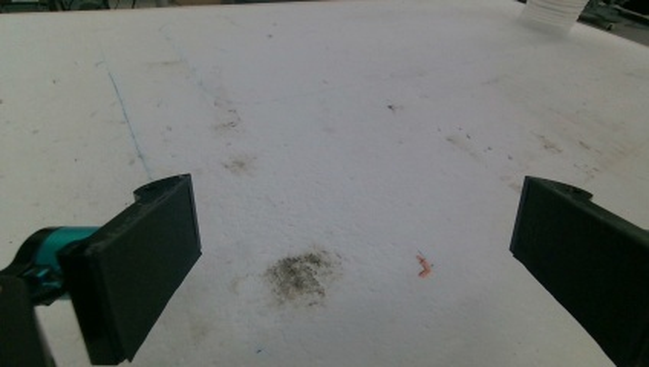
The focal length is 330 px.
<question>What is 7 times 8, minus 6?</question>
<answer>50</answer>
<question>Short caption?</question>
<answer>Open gripper over a stained white surface</answer>
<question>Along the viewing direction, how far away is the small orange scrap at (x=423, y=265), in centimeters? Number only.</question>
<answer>14.9</answer>
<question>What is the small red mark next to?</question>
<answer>A dark, speckled smudge</answer>
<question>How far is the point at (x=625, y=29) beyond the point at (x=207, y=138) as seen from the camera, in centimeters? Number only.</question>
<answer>281.5</answer>
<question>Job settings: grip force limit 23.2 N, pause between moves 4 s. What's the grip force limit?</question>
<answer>The grip force limit is 23.2 N.</answer>
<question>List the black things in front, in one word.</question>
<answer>Jaws</answer>
